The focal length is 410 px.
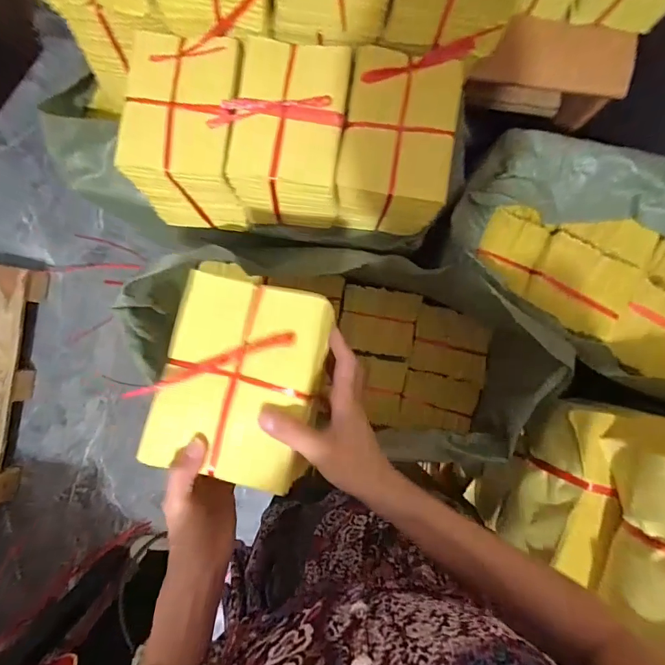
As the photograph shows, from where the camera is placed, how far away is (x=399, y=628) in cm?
26.8

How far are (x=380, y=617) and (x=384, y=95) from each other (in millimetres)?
496

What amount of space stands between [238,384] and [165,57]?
0.38m

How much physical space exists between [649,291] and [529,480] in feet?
1.03

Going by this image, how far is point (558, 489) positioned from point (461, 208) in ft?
1.30

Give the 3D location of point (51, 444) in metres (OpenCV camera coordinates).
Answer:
(-0.923, 0.367, 1.357)

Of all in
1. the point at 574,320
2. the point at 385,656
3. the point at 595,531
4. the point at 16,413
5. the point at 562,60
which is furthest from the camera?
the point at 16,413

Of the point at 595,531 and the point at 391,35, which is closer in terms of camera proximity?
the point at 391,35

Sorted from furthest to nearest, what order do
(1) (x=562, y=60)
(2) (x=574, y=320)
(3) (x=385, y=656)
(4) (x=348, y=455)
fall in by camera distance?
(1) (x=562, y=60), (2) (x=574, y=320), (4) (x=348, y=455), (3) (x=385, y=656)

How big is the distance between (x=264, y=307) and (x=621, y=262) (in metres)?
0.52

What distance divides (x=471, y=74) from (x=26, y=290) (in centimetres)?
132.4

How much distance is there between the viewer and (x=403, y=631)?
0.26m

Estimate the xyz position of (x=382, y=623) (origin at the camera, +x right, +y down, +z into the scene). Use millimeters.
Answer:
(34, 197, 280)

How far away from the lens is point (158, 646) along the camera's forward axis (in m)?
0.32

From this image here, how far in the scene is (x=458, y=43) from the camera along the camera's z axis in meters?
0.45

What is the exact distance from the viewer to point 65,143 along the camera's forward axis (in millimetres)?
538

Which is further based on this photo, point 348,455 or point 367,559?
point 367,559

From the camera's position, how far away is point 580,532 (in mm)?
518

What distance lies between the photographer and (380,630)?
27.2cm

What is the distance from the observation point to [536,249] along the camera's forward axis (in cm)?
59.9

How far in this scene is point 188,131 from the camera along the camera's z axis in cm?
45.0

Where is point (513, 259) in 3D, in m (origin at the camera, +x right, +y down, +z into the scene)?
(0.262, -0.106, 0.598)

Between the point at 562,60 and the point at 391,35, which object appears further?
the point at 562,60
